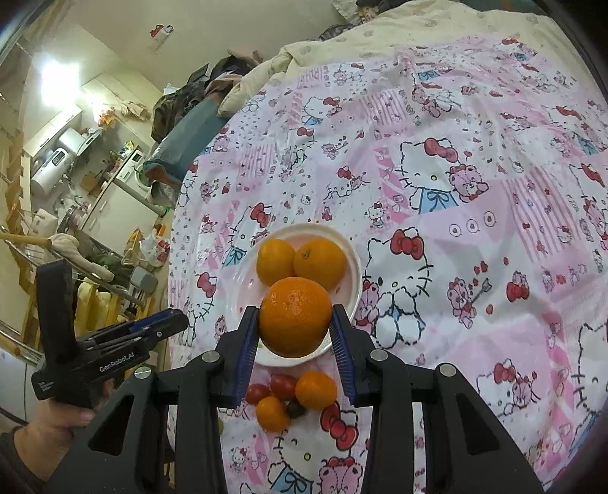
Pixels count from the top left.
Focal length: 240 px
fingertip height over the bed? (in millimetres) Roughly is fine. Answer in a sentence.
The tips are 129 millimetres up.
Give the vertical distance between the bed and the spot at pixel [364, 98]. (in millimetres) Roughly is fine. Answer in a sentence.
It's 28 millimetres up.
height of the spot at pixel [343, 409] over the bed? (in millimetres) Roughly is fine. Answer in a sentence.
It's 0 millimetres up.
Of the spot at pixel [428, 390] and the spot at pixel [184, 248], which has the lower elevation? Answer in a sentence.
It's the spot at pixel [184, 248].
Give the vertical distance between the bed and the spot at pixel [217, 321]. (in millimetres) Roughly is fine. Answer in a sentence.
Its height is 24 millimetres.
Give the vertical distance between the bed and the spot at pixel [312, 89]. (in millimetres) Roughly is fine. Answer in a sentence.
Its height is 50 millimetres.
